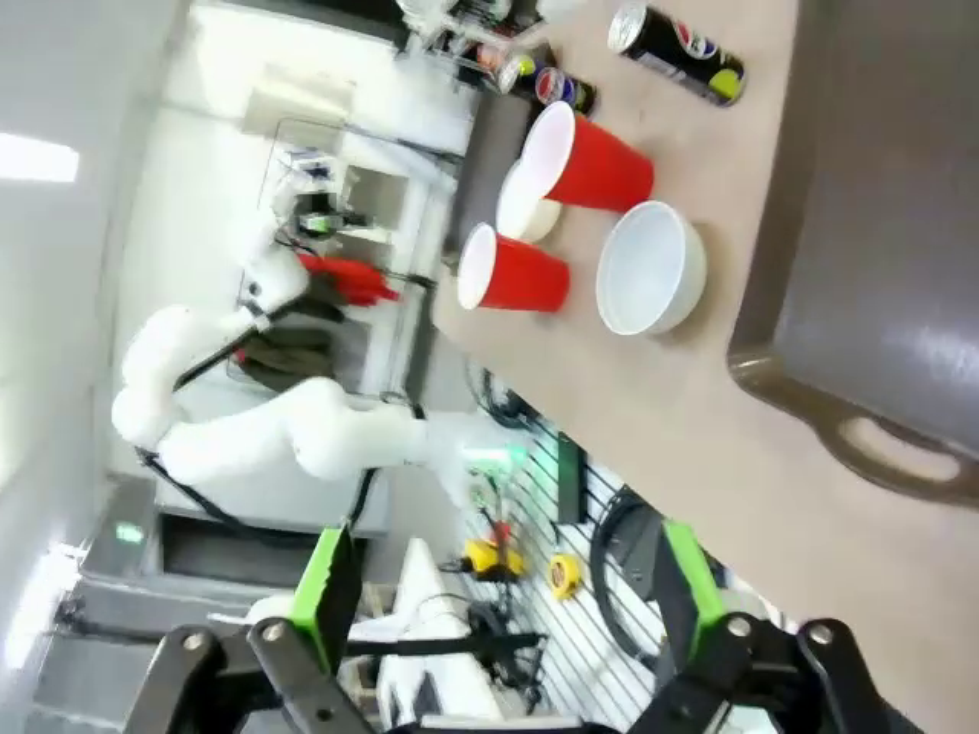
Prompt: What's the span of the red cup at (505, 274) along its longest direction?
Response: 13.1 centimetres.

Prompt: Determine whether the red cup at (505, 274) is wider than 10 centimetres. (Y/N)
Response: N.

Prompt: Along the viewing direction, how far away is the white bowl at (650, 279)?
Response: Estimated at 46.3 centimetres.

